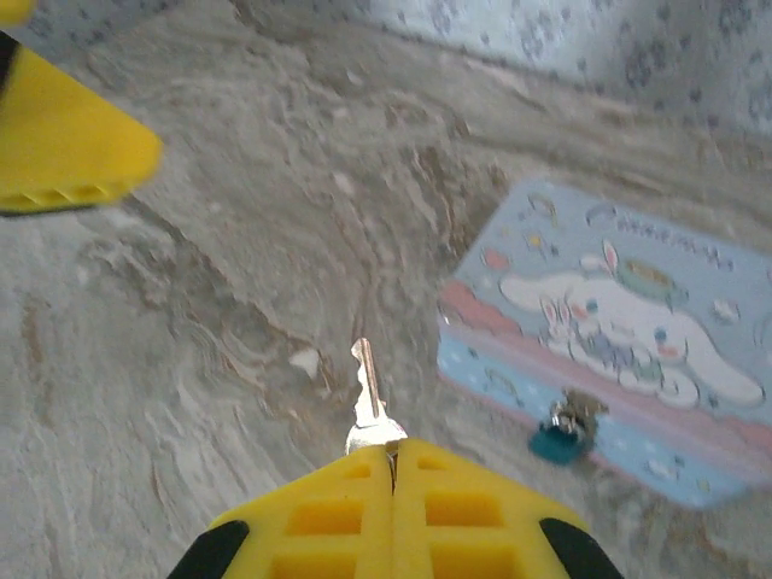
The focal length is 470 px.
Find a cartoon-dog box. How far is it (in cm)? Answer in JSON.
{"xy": [580, 298], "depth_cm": 24.8}
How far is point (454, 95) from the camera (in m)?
0.503
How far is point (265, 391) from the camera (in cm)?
30.4
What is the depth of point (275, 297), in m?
0.349
